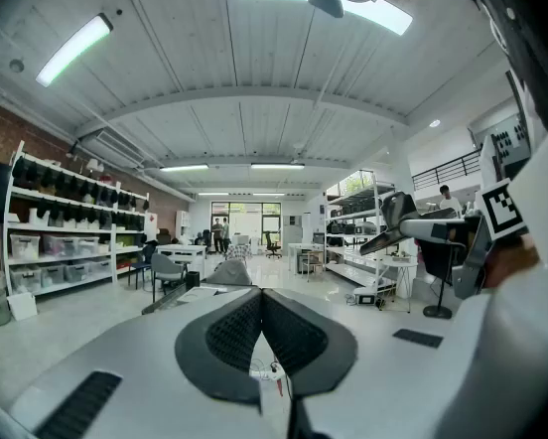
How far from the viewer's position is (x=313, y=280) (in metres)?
2.61

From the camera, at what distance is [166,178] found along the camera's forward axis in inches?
131.60

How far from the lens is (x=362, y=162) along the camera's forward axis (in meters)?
2.56

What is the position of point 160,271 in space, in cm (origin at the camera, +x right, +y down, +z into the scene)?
(-123.2, 59.5, 134.2)

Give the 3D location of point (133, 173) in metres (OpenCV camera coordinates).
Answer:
(-2.773, -0.910, 2.168)

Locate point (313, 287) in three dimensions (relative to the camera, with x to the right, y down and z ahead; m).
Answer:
(0.635, 1.079, 2.284)

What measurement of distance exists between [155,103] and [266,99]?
119.5 cm

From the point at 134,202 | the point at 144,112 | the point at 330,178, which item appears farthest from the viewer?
the point at 330,178

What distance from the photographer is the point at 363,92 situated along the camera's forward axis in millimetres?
1225

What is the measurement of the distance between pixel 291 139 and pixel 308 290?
93.85 inches

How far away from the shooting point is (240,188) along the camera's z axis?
3.98 m

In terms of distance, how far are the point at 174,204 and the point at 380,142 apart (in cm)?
510.4

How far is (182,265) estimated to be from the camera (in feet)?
4.73

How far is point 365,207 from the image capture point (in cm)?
214.0

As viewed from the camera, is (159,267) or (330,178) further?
(330,178)

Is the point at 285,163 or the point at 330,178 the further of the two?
the point at 330,178

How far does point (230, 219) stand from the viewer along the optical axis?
4.19m

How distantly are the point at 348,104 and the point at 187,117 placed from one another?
6.448 feet

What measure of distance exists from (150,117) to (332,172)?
3785 mm

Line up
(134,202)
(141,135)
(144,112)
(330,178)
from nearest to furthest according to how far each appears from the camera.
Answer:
(144,112)
(141,135)
(134,202)
(330,178)

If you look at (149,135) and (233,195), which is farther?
(233,195)

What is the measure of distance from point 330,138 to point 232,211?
3.09m

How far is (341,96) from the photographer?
1.29m
